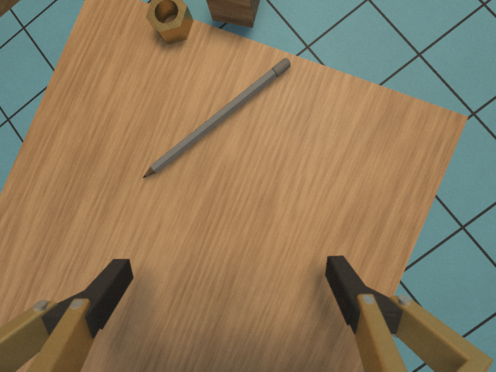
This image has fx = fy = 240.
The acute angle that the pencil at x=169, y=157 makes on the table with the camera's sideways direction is 38 degrees.
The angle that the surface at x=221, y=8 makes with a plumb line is 0 degrees.
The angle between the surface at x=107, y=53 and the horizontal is 0 degrees.
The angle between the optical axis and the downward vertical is 6 degrees.
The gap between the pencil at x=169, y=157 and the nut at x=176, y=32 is 58 mm.
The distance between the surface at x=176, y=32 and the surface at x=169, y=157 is 86 mm.
